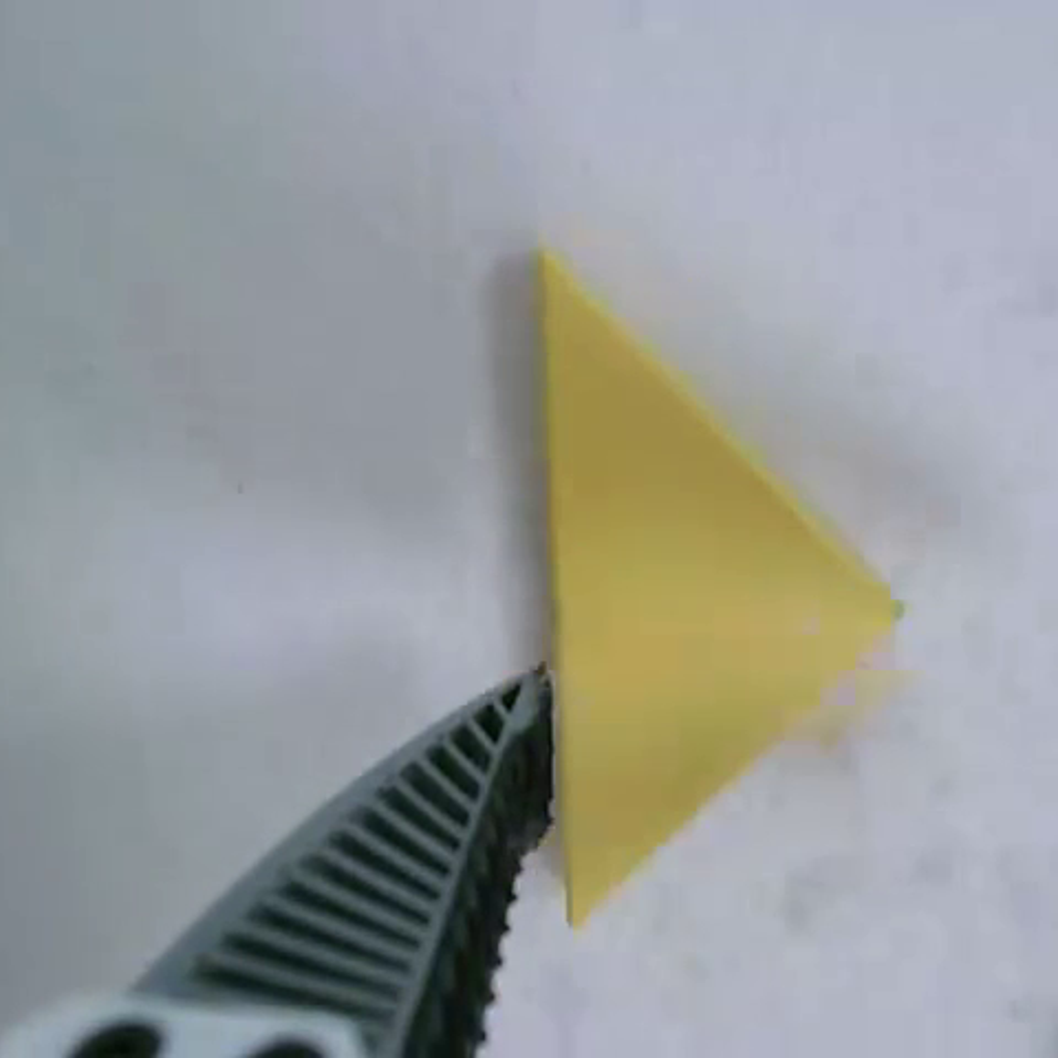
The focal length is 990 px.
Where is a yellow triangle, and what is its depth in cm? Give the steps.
Pixel: (713, 616)
Opposite edges: (553, 589), (877, 579)
Size in the image = √((877 - 553)² + (589 - 579)²) = 324 px
Actual size ≈ 4.7 cm
Distance from the camera = focal length · actual size / size in the image = 990 · 4.7 / 324 = 14.4 cm
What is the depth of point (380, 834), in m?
0.095
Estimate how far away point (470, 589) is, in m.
0.146
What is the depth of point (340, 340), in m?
0.137
